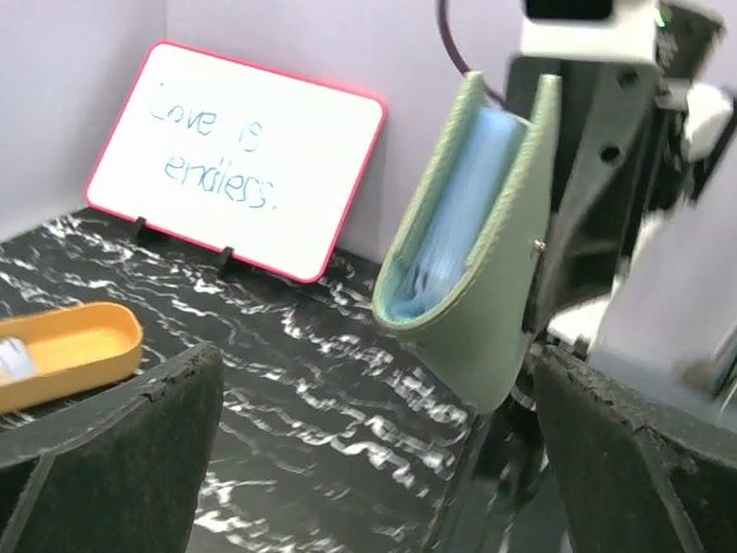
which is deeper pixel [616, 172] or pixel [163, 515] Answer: pixel [616, 172]
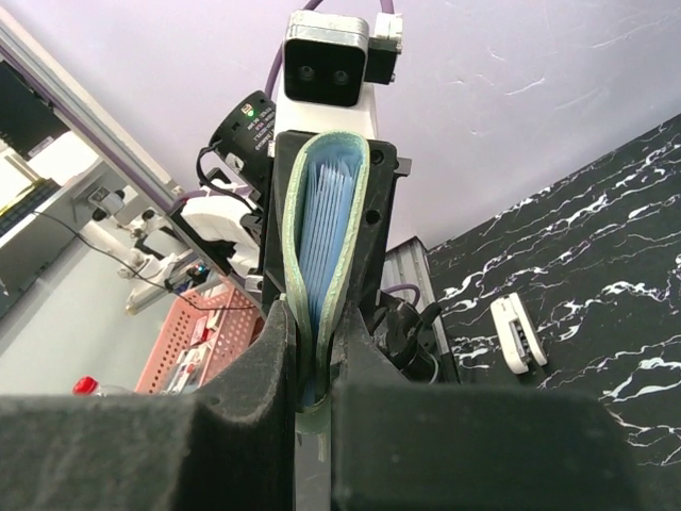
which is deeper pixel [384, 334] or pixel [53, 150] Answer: pixel [53, 150]
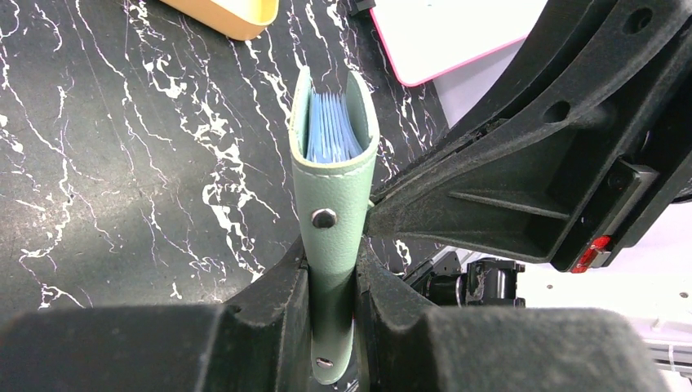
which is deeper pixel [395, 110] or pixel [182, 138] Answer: pixel [395, 110]
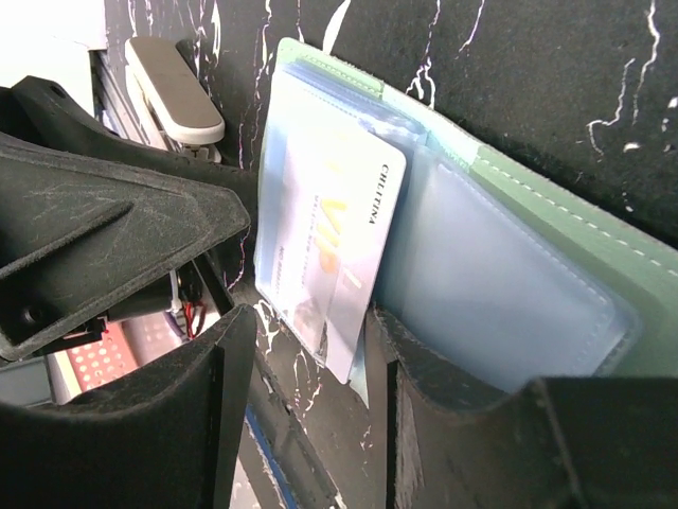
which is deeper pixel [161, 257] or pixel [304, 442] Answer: pixel [304, 442]
